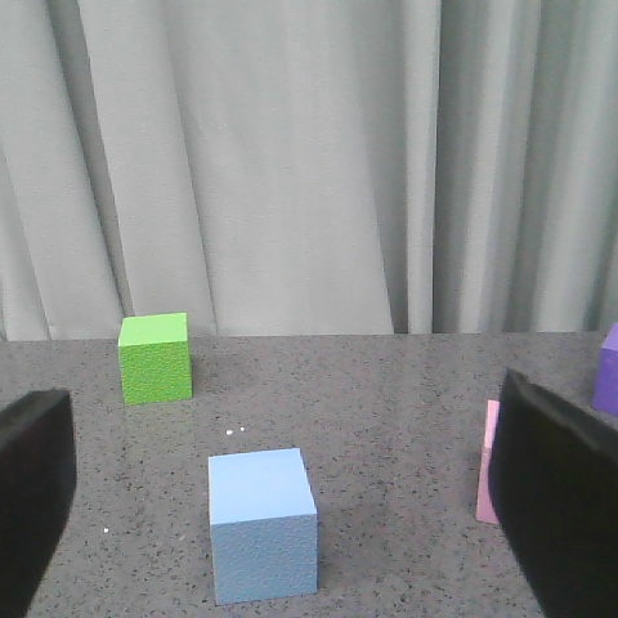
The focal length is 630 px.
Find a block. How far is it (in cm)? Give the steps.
Pixel: (260, 501)
Opposite edges: (211, 530), (317, 521)
Size in pixels = √((317 − 211)² + (530 − 521)²) = 106 px
Actual size ≈ 6.0 cm
Distance = focal length × actual size / size in pixels = 630 × 6.0 / 106 = 35.7 cm
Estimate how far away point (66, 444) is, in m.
0.096
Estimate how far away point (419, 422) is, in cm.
53.7
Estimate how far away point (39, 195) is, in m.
0.635
